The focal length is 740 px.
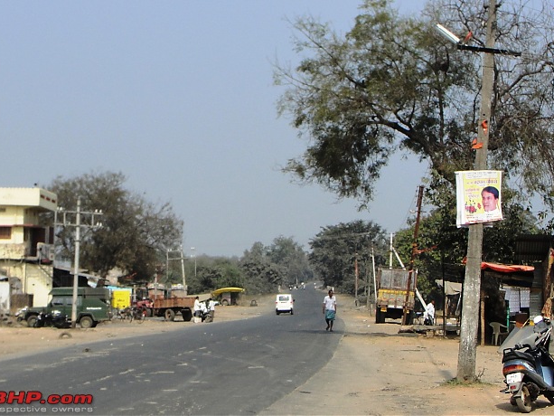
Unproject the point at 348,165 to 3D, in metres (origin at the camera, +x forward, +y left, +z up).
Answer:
(31.80, -3.05, 1.84)

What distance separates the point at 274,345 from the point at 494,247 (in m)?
10.3

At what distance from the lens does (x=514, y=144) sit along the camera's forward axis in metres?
28.5

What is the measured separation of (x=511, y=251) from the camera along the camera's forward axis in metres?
29.7

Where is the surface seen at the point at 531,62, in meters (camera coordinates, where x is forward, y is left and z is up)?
(27.15, -9.33, 5.31)

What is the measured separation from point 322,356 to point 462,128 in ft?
43.1

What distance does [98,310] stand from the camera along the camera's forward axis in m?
44.1

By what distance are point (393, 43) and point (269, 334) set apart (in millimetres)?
13199

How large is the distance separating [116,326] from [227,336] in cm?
1713

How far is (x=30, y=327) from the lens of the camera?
41.2 m

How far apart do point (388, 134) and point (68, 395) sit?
2175 centimetres

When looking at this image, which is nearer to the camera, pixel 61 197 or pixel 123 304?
pixel 123 304

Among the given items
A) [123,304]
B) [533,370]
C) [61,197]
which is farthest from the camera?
[61,197]

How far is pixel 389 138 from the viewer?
31.6 metres

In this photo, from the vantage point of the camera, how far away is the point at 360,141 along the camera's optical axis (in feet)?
103

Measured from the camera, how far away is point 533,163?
2804 cm

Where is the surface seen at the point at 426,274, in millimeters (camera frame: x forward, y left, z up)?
(69297, -13913, -6197)

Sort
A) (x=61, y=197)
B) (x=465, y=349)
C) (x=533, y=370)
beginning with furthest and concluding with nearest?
(x=61, y=197)
(x=465, y=349)
(x=533, y=370)

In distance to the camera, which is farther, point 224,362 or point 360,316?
point 360,316

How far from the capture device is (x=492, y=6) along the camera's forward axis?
1553cm

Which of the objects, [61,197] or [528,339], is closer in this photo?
[528,339]

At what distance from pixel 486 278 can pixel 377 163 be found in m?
7.23

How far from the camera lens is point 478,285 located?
14.9 metres
